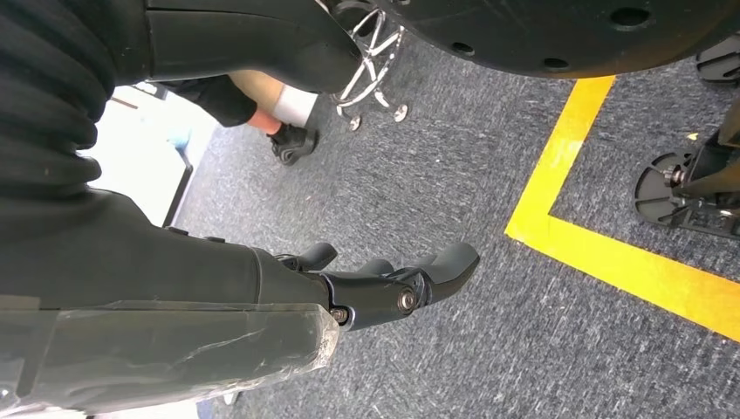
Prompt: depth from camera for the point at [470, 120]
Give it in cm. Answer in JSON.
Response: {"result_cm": 93}

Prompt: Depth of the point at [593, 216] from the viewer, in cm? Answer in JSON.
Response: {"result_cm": 64}

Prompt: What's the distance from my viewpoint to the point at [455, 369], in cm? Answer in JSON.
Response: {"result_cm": 76}

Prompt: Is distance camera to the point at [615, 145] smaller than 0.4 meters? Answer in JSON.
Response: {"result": false}

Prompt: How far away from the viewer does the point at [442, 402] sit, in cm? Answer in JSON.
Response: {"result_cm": 76}

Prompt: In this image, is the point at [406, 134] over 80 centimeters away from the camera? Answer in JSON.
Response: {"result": true}

